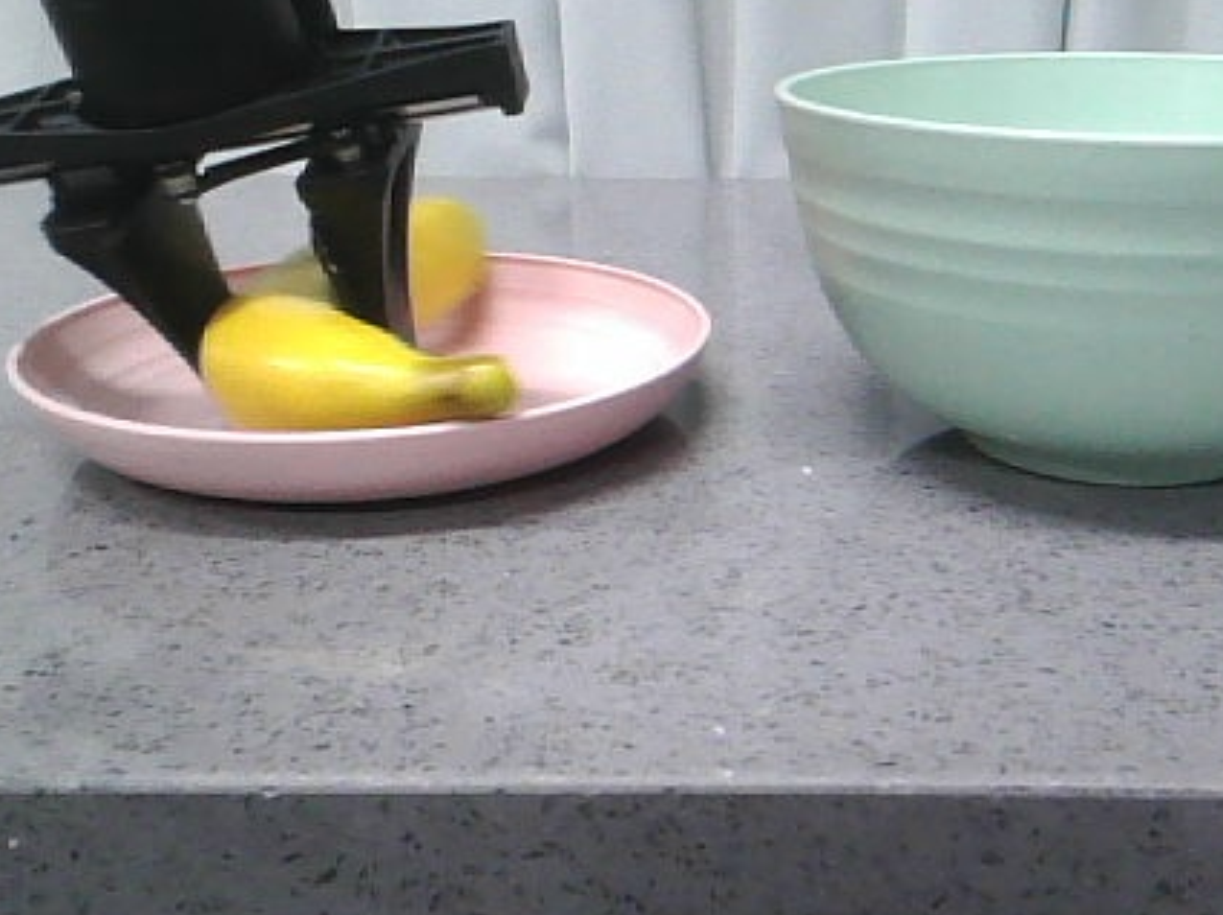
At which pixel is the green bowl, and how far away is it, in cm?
(1083, 269), 30.7 cm
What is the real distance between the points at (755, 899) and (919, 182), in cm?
16.3
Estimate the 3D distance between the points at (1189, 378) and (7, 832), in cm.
25.8
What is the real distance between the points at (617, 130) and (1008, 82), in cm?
40.4
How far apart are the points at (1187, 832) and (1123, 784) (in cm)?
1.5
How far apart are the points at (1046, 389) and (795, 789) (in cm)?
13.0
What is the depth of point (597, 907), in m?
0.260
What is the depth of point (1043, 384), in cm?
33.1
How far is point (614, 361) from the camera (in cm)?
47.1
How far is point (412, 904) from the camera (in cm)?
26.0
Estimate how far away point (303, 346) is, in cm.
34.5
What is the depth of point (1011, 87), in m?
0.467
